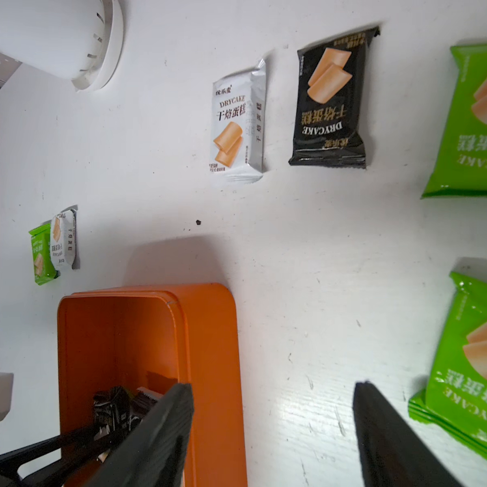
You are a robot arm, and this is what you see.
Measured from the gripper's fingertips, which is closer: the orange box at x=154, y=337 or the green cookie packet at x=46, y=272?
the orange box

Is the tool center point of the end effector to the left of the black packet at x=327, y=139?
yes

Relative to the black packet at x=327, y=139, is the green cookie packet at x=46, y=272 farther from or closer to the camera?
farther

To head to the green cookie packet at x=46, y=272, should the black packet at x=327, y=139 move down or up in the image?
down

